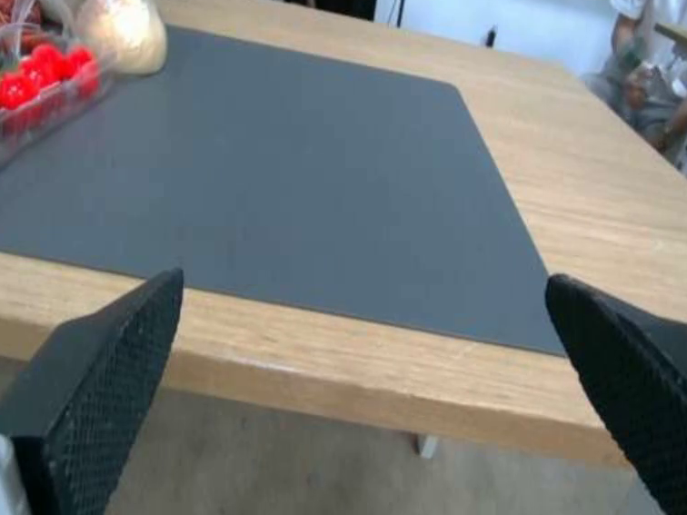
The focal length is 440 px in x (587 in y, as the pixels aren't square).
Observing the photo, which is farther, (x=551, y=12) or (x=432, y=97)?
(x=551, y=12)

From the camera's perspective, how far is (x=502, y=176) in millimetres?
393

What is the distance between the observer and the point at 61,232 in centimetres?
24.0

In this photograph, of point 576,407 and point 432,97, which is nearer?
point 576,407

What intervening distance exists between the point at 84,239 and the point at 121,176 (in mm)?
61

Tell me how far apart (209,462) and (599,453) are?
0.908 m

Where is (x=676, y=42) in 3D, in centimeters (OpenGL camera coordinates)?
(89.3, 43.5, -122.0)

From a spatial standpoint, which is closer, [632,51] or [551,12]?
[632,51]

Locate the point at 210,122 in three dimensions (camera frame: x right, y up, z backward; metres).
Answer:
(-0.115, 0.087, -0.374)

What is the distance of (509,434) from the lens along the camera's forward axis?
0.688ft

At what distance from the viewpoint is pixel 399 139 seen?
1.360ft

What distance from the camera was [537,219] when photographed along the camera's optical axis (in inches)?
13.67

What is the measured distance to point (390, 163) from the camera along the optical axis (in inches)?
14.66

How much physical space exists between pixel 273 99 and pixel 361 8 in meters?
2.362

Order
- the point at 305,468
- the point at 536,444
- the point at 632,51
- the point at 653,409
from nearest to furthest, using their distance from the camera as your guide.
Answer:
1. the point at 653,409
2. the point at 536,444
3. the point at 305,468
4. the point at 632,51

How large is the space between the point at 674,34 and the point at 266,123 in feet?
4.339

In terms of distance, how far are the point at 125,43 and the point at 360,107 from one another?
0.224 metres

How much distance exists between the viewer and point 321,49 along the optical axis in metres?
0.593

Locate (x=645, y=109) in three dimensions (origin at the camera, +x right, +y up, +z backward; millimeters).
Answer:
(1143, 422, -1716)

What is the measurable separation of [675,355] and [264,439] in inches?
40.64

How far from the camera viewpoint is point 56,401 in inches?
2.65

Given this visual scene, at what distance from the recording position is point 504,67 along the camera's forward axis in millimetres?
685

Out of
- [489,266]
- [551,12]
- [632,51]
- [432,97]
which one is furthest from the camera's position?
[551,12]
